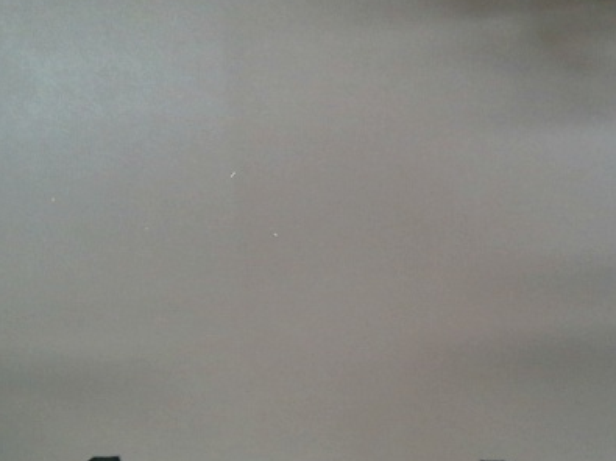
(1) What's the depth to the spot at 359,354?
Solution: I'd say 59.0 cm.
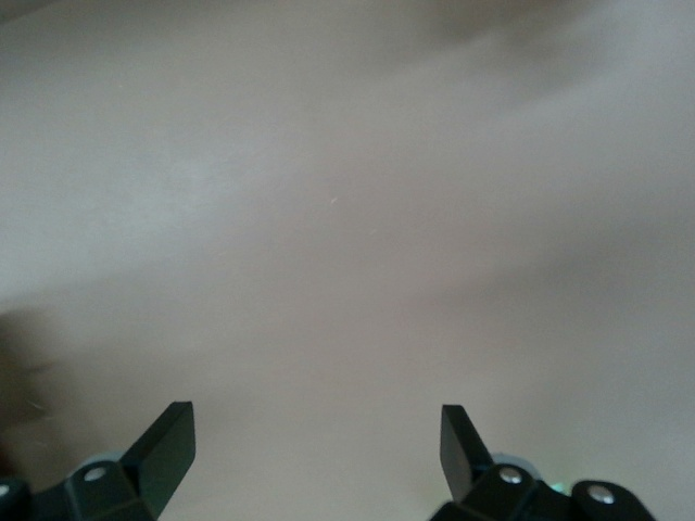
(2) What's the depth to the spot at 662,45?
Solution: I'd say 52.3 cm.
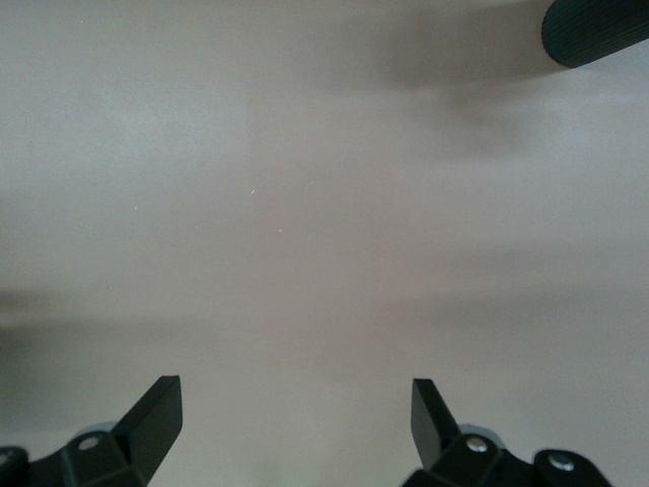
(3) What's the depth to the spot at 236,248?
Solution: I'd say 58.1 cm.
